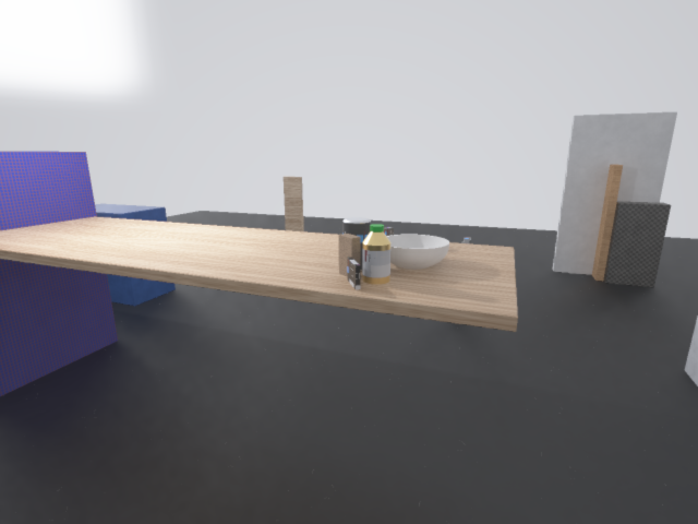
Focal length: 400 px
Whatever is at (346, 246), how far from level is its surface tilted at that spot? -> 90 degrees
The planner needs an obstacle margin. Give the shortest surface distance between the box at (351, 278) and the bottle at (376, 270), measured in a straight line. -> 2.1 centimeters
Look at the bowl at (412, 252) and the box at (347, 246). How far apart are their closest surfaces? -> 8.3 centimeters
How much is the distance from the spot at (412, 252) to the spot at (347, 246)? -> 15.3 centimeters
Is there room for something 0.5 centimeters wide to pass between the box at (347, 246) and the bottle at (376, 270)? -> yes
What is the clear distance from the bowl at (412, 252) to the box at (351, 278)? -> 11.0 centimeters
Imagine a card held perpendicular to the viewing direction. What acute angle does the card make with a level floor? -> 75 degrees
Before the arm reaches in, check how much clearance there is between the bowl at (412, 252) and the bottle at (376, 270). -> 4.3 centimeters
